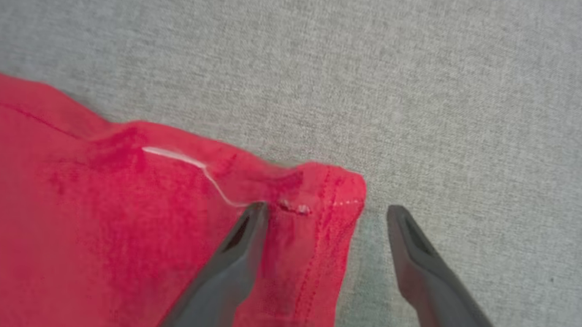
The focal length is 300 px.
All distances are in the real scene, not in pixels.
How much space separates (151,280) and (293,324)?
2.14 inches

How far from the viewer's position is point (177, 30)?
127 millimetres

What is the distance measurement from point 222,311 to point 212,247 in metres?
0.04

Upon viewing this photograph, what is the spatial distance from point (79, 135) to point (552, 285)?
20.9cm

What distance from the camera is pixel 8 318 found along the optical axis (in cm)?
10.6

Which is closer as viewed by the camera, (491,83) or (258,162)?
(258,162)

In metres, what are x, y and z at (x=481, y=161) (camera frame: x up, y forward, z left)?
(0.001, 0.130, -0.087)

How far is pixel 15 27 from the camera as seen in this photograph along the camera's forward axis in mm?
123

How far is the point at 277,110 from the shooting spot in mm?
125

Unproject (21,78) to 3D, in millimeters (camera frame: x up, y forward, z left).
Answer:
(32, 120, 102)

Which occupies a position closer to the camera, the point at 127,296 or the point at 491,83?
the point at 127,296

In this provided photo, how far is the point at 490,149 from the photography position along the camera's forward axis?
0.430 feet

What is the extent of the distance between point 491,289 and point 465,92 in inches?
3.57

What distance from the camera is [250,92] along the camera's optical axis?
12.5cm

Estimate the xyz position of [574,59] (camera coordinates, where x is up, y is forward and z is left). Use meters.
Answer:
(0.054, 0.143, -0.146)

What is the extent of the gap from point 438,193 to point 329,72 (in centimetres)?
7.1

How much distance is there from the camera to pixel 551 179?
132 mm

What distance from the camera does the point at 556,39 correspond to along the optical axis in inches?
5.65

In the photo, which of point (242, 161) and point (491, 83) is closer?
point (242, 161)

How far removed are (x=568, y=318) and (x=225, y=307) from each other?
0.535 feet

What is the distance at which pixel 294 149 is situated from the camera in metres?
0.12
